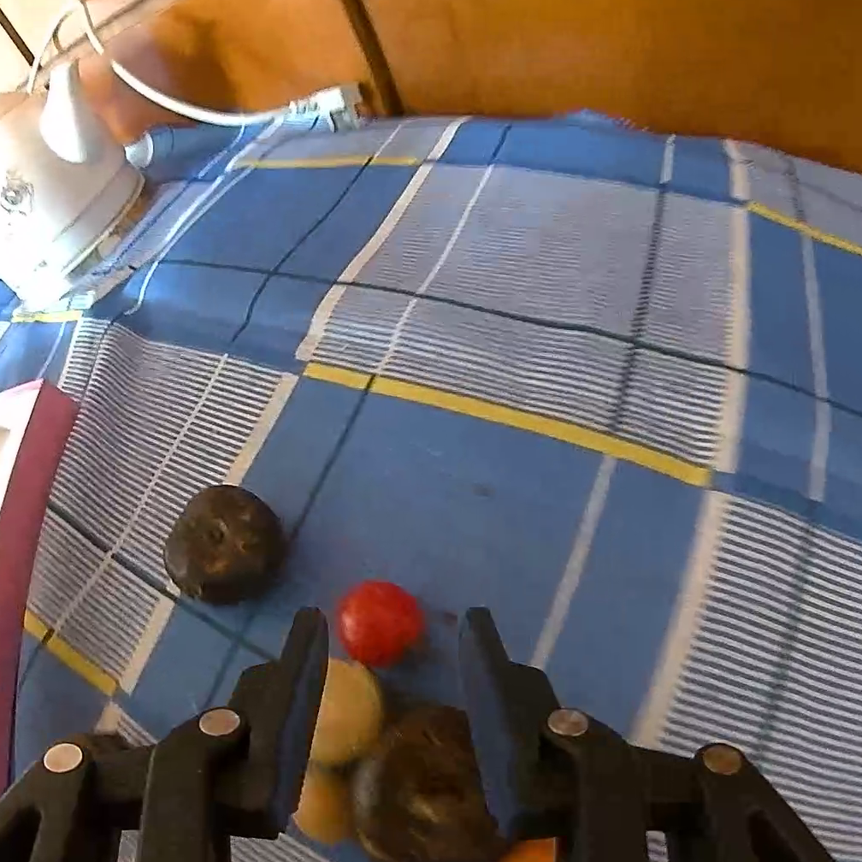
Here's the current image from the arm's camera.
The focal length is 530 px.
1. Would the white kettle at (34, 180) be in the half of this photo touching the neighbouring image if the neighbour went on the left?
[1] yes [2] no
1
2. Suppose each object is pasted where the other one was. Is the tomato at (381, 623) now to the right or left of the white kettle at (34, 180)?
[1] right [2] left
2
3. After mirroring the image top-to-bottom, which would appear higher, the white kettle at (34, 180) or the tomato at (381, 623)?
[1] the white kettle [2] the tomato
2
4. To centre the cloth at (742, 434), which direction would be counterproductive to pan, left or right?
[1] right [2] left
2
5. If this image were displayed normally, would the part of the cloth at (742, 434) show up on the left or right half?
[1] left [2] right
2
